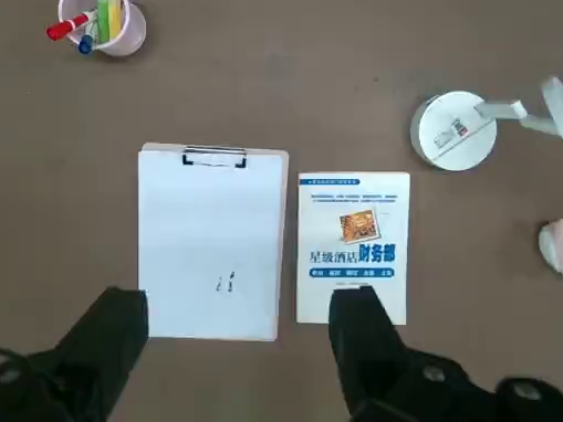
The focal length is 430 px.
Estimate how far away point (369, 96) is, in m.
0.649
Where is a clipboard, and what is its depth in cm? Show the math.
Position in the image: (210, 200)
Edges: (204, 337), (214, 147)
Span in pixels = sqrt((214 - 204)^2 + (337 - 147)^2) = 190 px
True span: about 30.6 cm
Distance from the camera = focal length * true span / span in pixels = 430 * 30.6 / 190 = 69.3 cm
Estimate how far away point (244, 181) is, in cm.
65.3
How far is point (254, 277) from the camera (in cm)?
67.3
